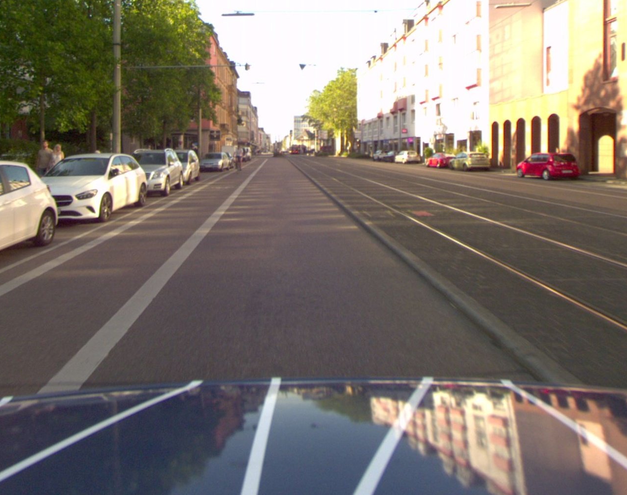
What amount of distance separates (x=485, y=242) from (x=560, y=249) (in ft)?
4.51

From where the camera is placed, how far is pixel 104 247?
26.4 feet

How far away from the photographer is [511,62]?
34.1 metres

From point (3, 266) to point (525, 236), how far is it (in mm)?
10550

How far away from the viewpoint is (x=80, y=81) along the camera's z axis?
54.5ft

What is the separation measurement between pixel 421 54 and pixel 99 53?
3773 centimetres

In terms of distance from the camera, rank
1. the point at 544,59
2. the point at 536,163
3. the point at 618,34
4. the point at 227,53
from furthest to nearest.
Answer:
the point at 227,53 > the point at 544,59 > the point at 536,163 > the point at 618,34

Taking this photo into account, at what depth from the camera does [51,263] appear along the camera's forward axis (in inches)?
275

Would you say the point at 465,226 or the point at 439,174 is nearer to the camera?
the point at 465,226

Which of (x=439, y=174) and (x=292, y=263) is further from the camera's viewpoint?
(x=439, y=174)

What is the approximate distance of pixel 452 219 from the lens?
44.5ft

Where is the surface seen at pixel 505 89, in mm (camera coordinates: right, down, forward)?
(14864, -12363, 34483)

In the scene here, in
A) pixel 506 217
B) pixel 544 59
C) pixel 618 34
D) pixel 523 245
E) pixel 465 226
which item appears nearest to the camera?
pixel 523 245

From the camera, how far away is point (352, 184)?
1144 inches

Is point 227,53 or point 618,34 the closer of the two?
point 618,34

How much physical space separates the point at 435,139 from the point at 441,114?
2852 mm

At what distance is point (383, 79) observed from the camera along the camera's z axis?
66627 mm

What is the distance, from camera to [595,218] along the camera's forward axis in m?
15.1

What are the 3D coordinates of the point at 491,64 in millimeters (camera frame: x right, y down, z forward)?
(13834, -14245, 34039)

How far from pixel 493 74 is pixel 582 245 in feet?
95.1

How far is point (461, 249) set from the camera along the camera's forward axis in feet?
31.5

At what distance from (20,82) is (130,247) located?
14.8 metres

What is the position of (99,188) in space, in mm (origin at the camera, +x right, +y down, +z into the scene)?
(-4851, -1322, 9702)
